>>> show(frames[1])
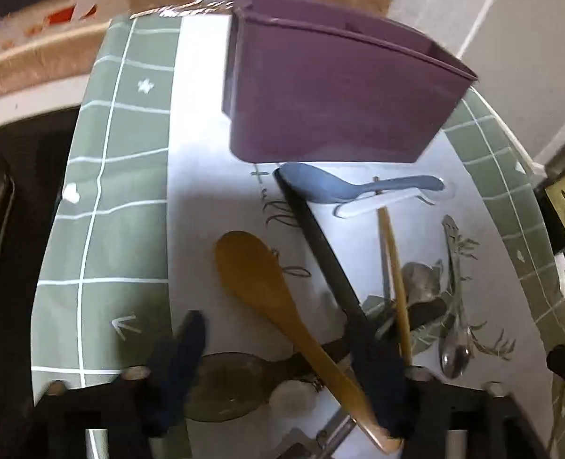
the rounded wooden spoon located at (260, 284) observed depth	15.0 centimetres
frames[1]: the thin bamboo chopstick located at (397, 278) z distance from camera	16.1 centimetres
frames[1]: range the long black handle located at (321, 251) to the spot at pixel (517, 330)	19.7 centimetres
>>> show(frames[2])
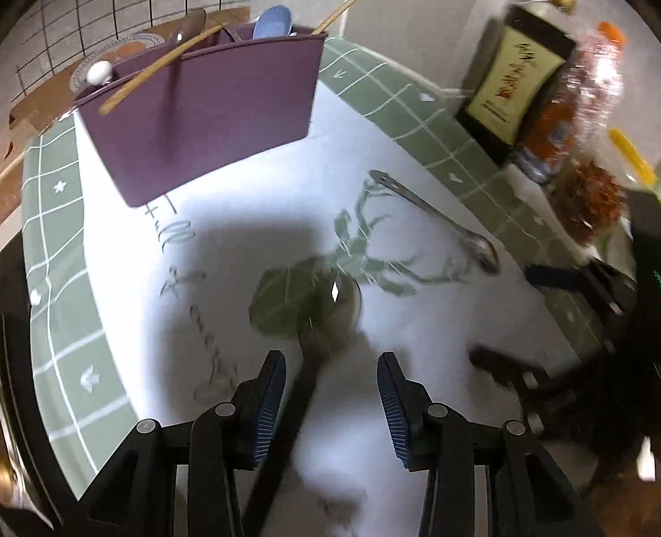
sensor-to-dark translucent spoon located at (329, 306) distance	16.1 centimetres
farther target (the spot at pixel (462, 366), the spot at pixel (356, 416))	the spot at pixel (462, 366)
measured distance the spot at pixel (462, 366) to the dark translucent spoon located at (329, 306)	9.5 centimetres
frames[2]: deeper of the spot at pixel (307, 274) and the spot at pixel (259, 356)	the spot at pixel (307, 274)
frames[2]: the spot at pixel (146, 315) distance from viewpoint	13.9 centimetres
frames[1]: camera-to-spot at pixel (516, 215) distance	25.0 centimetres
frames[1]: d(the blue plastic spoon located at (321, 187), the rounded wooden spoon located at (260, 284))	8.2 centimetres
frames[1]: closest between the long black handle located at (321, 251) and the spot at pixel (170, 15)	the long black handle located at (321, 251)
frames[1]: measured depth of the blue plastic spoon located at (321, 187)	19.4 centimetres
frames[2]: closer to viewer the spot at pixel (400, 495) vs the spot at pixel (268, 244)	the spot at pixel (400, 495)
